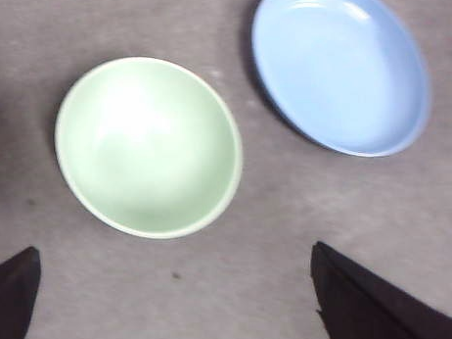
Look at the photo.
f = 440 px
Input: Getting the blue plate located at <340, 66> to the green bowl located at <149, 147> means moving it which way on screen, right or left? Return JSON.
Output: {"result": "left"}
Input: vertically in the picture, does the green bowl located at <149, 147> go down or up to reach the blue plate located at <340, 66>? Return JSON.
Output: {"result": "up"}
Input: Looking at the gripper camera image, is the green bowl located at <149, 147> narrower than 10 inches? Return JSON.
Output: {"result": true}
